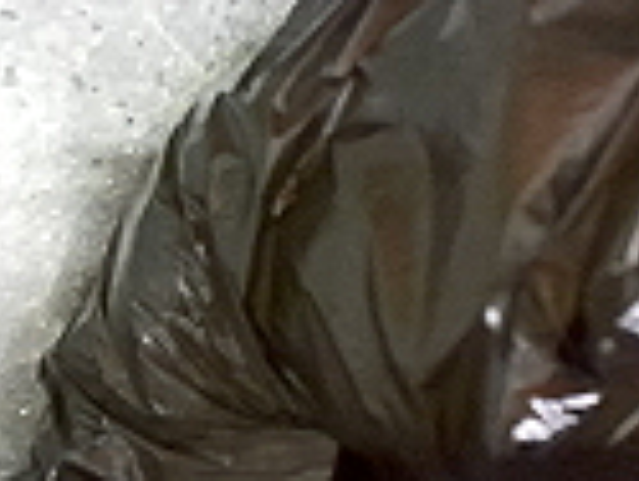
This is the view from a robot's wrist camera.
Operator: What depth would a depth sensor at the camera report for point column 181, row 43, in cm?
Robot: 23.3 cm or so.
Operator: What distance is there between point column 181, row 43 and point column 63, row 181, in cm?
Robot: I'd say 9.3 cm.
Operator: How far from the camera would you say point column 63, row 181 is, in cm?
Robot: Roughly 23.7 cm from the viewpoint.
